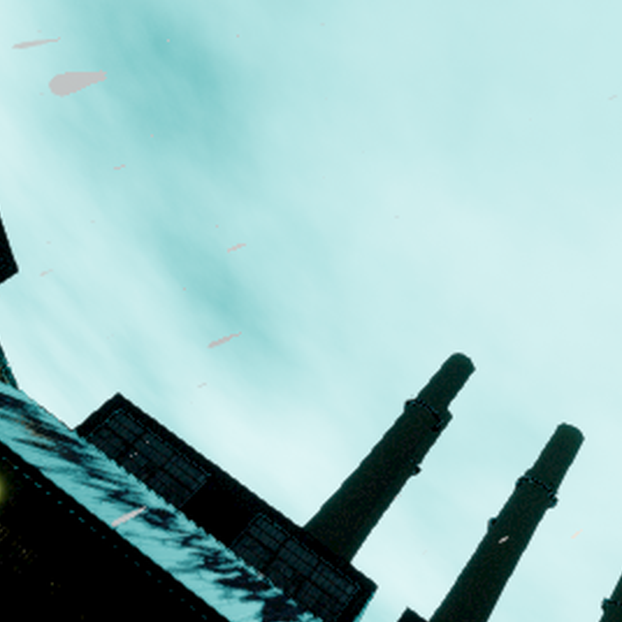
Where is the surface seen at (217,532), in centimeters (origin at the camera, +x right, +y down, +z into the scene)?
(-269, 695, 2407)

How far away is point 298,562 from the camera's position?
23.8 meters

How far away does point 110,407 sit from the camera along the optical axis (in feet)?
86.8

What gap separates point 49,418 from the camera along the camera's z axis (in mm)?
21953

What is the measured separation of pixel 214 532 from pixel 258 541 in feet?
4.55

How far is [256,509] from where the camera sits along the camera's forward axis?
2457 centimetres

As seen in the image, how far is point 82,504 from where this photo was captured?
15.1 metres

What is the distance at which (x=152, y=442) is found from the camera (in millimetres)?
25947

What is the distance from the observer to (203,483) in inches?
987

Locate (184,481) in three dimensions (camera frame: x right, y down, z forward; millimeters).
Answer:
(-3828, 5563, 25183)

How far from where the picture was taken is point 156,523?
1792 cm

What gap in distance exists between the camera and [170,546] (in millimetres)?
16556

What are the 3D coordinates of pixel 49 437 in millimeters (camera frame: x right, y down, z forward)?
(-6054, 3086, 19388)
